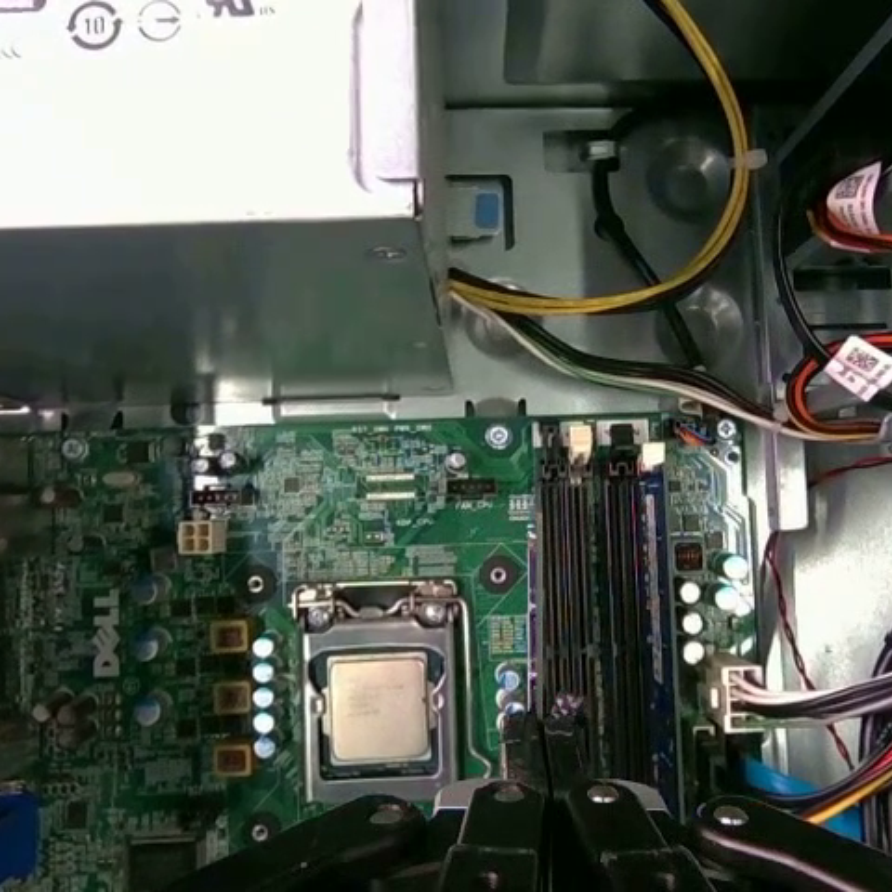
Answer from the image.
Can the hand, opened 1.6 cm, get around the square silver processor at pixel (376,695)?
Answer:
No
